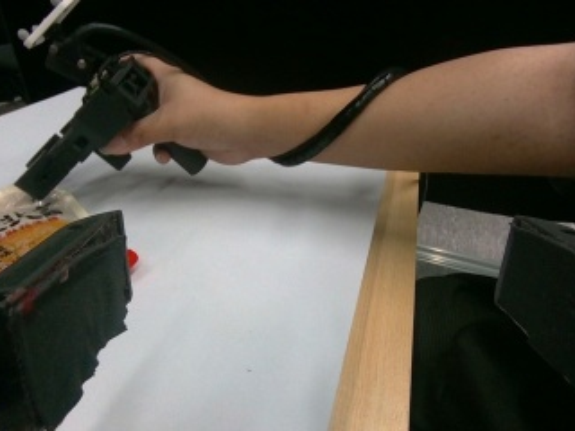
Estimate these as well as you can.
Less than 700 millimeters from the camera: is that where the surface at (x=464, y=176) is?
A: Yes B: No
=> B
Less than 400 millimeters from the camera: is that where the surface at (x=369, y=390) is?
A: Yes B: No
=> A
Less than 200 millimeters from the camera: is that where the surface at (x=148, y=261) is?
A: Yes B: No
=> B
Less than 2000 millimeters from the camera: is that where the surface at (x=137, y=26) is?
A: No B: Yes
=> B
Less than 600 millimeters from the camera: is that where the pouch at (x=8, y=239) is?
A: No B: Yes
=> B
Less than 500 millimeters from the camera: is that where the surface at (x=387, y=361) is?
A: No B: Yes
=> B
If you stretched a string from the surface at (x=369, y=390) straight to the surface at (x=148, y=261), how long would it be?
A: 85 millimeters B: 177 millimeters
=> B
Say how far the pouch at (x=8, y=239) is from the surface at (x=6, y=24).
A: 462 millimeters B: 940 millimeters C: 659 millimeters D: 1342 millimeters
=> D
